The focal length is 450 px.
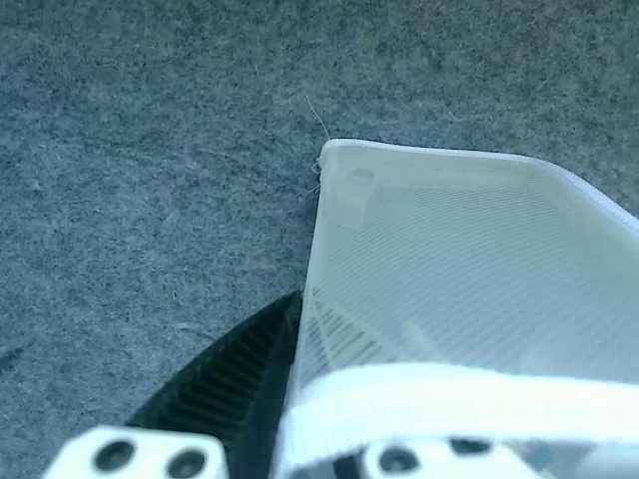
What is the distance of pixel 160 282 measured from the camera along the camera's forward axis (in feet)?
0.831

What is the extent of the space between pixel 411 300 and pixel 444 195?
0.058m

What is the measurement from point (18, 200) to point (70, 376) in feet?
0.340

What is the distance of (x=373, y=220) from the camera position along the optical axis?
0.236 meters

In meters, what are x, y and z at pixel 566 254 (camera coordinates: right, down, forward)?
(0.130, 0.007, 0.238)

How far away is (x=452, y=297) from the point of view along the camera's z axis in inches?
9.39

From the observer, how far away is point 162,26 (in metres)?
0.242

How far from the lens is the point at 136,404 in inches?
10.25

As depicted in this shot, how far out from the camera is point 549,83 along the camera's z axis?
0.793 ft

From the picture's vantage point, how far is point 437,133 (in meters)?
0.244

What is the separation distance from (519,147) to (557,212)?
40 millimetres

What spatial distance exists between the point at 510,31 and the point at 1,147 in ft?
0.927

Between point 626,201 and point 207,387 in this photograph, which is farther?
point 626,201

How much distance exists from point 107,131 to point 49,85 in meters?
0.039

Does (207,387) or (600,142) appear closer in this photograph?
(207,387)

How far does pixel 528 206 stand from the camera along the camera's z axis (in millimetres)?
237

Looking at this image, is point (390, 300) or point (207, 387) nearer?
point (207, 387)

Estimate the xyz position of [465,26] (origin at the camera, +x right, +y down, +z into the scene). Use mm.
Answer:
(78, -114, 240)

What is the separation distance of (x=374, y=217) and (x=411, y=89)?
0.072 metres

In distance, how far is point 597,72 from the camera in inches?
9.48

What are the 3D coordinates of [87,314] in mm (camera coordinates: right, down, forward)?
(-131, 42, 255)
